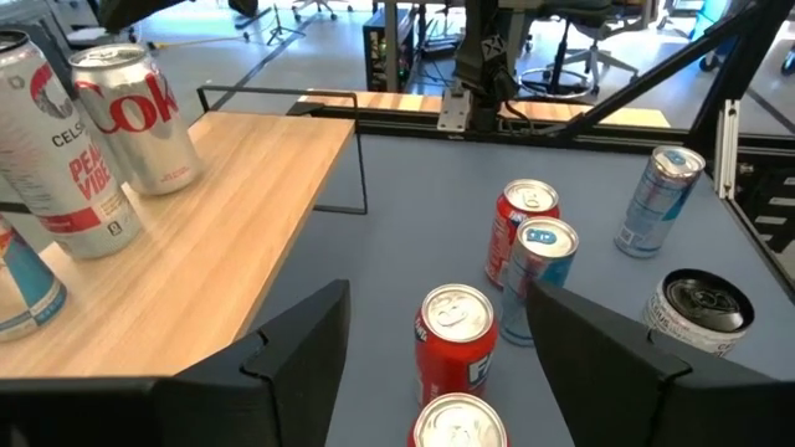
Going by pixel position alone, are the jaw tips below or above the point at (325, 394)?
above

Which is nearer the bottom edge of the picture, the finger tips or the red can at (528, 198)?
the finger tips

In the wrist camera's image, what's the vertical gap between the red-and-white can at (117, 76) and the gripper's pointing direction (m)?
0.060 metres up

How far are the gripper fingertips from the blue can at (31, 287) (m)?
0.287 metres

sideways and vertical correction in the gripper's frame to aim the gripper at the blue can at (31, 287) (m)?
0.247 metres left, 0.068 metres down

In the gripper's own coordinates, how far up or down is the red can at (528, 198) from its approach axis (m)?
0.059 metres down

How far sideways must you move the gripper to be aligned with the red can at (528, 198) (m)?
0.120 metres right

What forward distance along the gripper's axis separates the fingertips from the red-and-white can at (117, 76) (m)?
0.227 metres

